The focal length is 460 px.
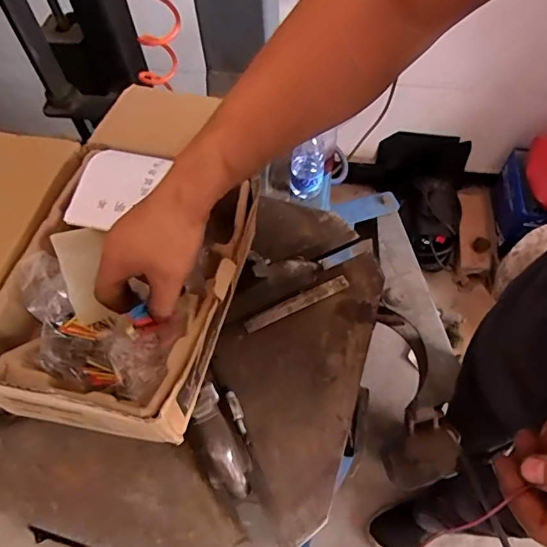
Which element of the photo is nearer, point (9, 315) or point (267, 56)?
point (267, 56)

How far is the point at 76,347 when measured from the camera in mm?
465

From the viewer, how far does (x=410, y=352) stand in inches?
51.90

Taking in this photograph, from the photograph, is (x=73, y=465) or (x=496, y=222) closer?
(x=73, y=465)

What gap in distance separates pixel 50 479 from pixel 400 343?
1041 millimetres

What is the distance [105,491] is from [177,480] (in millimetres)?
78

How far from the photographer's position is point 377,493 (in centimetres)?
116.1

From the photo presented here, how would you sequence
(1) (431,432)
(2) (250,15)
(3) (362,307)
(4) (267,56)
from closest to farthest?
(4) (267,56)
(3) (362,307)
(2) (250,15)
(1) (431,432)

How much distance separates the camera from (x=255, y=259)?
58.2cm

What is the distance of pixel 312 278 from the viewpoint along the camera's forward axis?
644 mm

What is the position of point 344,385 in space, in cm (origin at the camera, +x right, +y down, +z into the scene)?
(8.9, 14.0, 56.2)

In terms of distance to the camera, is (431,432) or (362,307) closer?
(362,307)

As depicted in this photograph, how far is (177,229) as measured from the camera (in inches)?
14.88

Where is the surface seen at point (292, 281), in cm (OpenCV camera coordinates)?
(2.8, 1.3, 63.8)

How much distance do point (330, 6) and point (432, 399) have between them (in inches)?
31.29

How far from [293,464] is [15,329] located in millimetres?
322

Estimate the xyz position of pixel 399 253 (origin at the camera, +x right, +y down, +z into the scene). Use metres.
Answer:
(0.303, -0.045, 1.100)

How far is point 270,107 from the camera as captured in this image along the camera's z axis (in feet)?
1.175

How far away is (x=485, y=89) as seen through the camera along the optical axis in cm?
140.5

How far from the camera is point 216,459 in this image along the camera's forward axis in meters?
0.498

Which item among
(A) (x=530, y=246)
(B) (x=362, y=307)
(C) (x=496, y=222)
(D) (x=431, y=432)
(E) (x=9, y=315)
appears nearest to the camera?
(E) (x=9, y=315)

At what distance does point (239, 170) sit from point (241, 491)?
34.4cm

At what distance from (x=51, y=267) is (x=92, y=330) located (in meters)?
0.074
